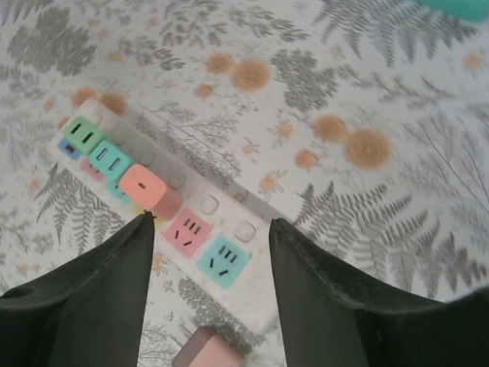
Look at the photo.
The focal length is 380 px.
With columns numbered from the left edge, is the column shift that would bring the plug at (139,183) to the centre negative or positive?
positive
If the robot exchanged the positions of the white socket strip and the plug, would the white socket strip appear on the left or right of the plug?
left
If you slide a sheet of paper up over the printed photo from its bottom edge, which of the plug or the white socket strip gets hidden first?
the white socket strip
